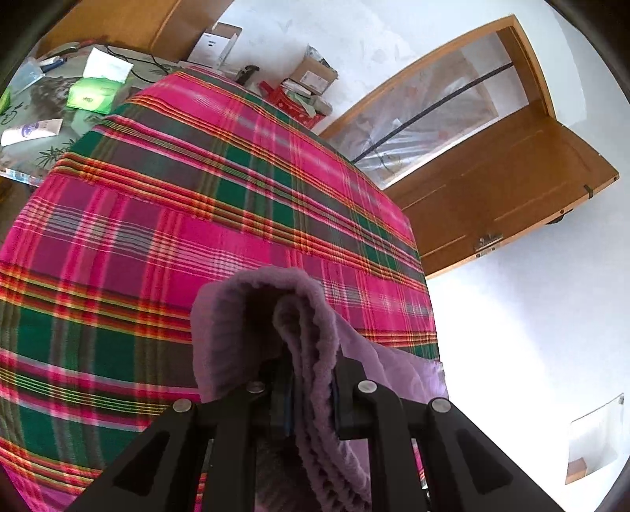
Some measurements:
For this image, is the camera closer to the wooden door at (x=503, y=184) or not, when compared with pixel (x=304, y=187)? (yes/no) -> no
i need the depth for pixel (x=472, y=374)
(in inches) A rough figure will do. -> 43 in.
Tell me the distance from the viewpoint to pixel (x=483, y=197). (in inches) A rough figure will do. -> Estimated at 44 in.
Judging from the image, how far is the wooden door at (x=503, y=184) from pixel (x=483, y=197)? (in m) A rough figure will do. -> Close to 0.17 m.
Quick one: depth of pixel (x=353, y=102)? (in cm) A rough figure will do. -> Looks like 112 cm.
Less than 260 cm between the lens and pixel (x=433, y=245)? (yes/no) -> yes
